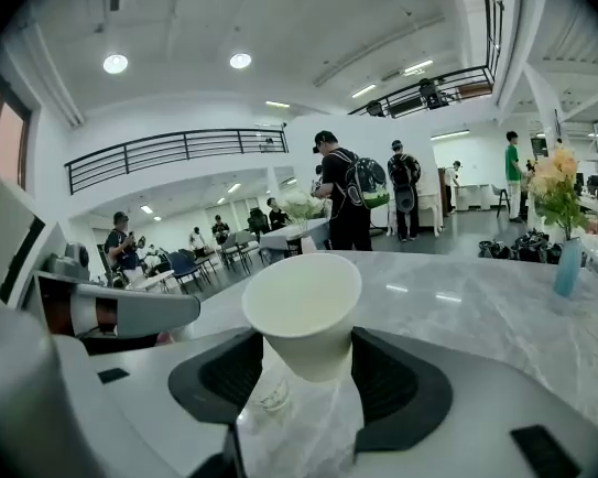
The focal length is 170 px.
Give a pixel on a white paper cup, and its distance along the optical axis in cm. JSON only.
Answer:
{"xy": [301, 305], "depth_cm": 8.8}

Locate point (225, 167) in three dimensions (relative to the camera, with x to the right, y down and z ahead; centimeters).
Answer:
(-190.8, -184.5, 398.5)

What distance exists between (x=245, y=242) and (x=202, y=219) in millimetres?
2688

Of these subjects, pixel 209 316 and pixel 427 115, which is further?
pixel 427 115

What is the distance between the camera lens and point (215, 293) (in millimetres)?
2566

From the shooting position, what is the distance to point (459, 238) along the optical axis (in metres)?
2.04

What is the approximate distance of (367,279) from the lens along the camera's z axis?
45.1cm

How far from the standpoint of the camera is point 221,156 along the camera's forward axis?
12.883 ft

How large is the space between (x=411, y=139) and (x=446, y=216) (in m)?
2.15

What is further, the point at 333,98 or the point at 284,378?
the point at 333,98

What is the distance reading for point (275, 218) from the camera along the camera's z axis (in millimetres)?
3598

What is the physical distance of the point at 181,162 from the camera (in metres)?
3.37

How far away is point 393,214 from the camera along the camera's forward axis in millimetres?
2972

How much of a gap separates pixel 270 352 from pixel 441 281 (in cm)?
42.8

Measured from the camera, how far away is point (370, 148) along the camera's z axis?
10.491 feet

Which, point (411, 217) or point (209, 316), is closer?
point (209, 316)

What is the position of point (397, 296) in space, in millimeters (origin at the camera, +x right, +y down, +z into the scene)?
(227, 133, 337)

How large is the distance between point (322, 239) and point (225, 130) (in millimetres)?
4410
